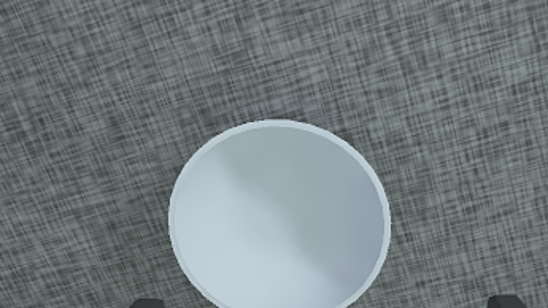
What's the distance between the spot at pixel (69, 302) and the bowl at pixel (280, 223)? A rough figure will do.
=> ~5 inches
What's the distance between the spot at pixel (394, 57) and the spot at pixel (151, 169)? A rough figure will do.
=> ~5 inches
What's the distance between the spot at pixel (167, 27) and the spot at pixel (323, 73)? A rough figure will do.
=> ~3 inches
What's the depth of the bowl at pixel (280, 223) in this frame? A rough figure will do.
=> It's 11 inches away.
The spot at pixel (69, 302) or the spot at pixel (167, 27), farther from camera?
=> The spot at pixel (69, 302) is the farther one.
